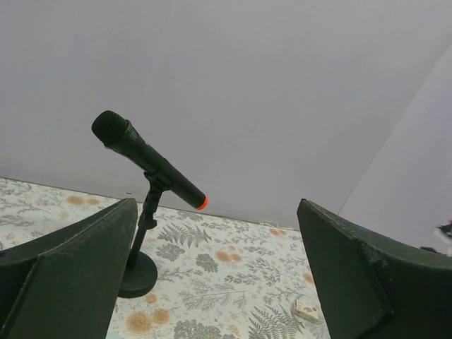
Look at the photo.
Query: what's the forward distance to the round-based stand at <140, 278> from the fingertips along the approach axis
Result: 9 cm forward.
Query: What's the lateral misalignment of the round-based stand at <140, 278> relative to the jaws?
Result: Best guess: 15 cm to the left.
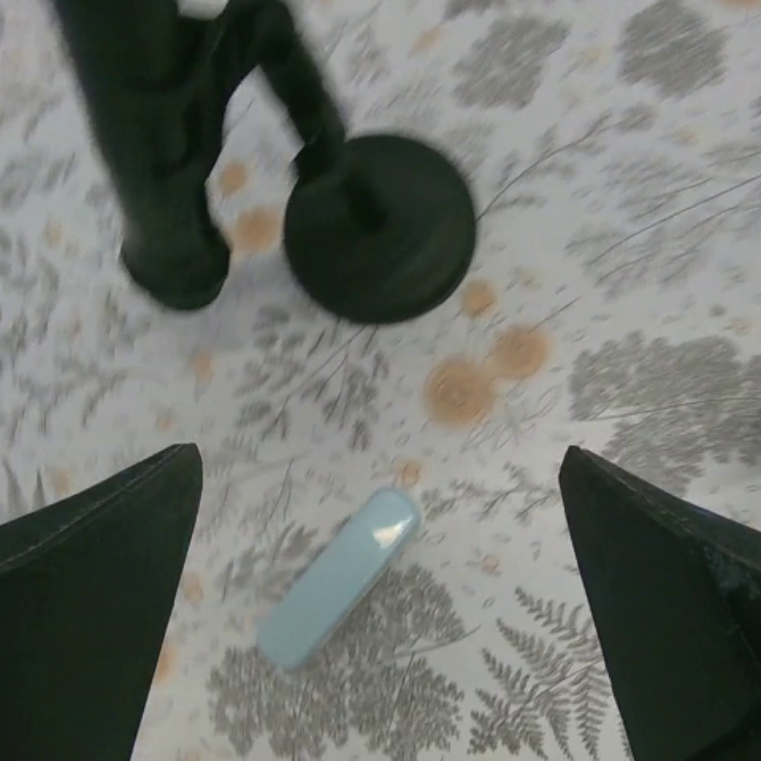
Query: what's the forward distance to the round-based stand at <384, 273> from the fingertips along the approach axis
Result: 19 cm forward.
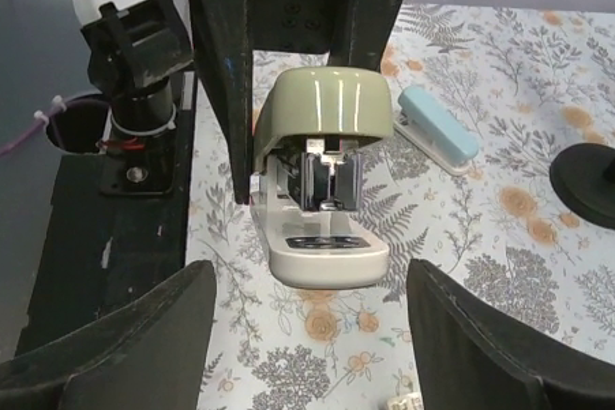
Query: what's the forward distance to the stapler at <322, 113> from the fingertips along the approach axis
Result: 1 cm forward.
